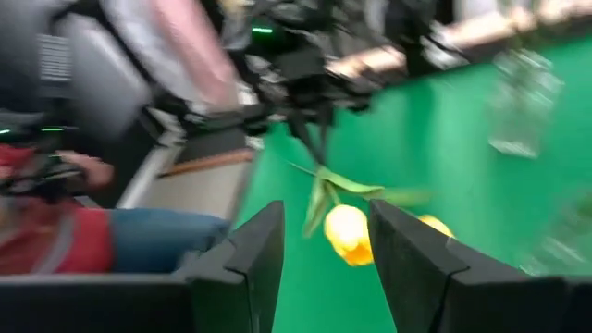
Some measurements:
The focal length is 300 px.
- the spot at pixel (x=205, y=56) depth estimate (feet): 10.6
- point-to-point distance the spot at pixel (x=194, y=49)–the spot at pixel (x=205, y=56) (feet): 0.5
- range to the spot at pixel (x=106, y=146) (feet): 9.0
